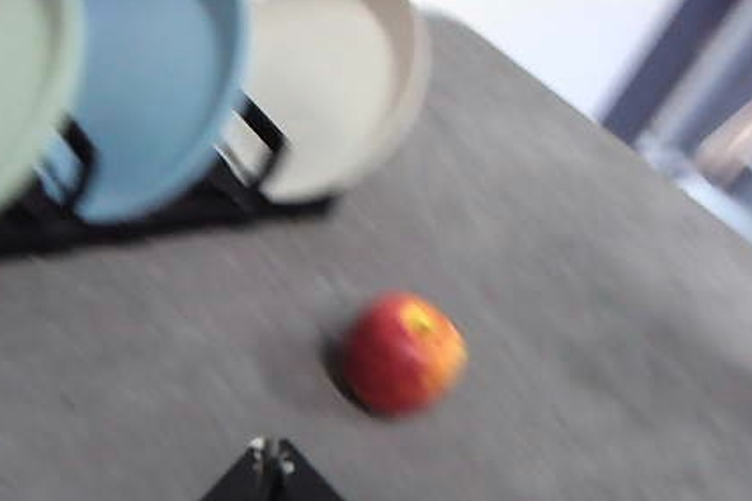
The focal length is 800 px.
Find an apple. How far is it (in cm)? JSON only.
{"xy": [406, 353], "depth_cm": 48.5}
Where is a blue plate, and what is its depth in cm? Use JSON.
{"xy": [165, 4], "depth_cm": 53.8}
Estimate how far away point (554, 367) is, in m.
0.61
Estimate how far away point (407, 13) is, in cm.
59.3
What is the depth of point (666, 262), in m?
0.80
